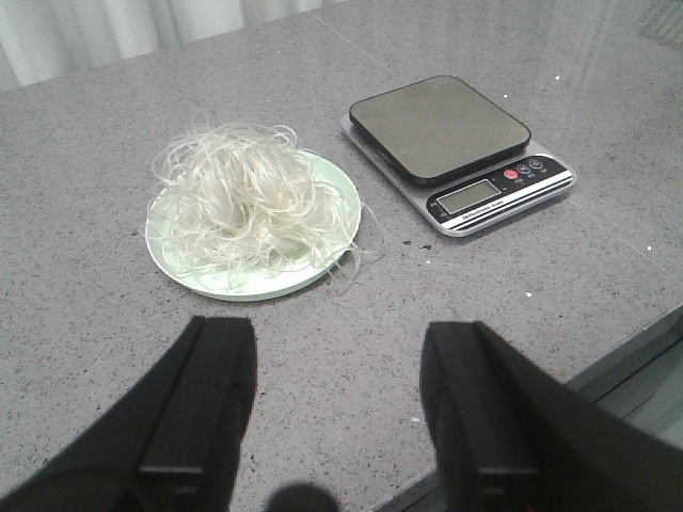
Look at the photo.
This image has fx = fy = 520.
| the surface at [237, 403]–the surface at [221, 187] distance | 0.311 m |
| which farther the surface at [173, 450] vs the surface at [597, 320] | the surface at [597, 320] |
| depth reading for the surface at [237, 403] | 0.095 m |
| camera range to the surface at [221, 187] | 0.391 m |
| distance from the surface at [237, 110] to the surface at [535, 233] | 0.355 m |
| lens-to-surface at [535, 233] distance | 0.450 m |
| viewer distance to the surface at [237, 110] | 0.605 m |
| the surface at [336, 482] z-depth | 0.312 m |
